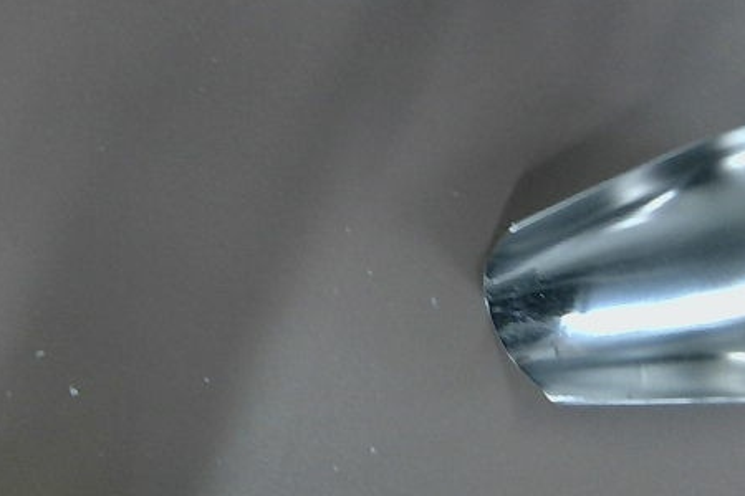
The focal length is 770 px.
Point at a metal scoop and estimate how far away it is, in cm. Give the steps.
Pixel: (719, 273)
Endpoints: (685, 147), (692, 402)
Size in pixels = sqrt((692 - 685)^2 + (402 - 147)^2) = 255 px
True size ≈ 9.7 cm
Distance from the camera = focal length * true size / size in pixels = 770 * 9.7 / 255 = 29.3 cm
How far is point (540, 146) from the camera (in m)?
0.294
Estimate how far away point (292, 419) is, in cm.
29.9
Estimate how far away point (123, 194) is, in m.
0.294
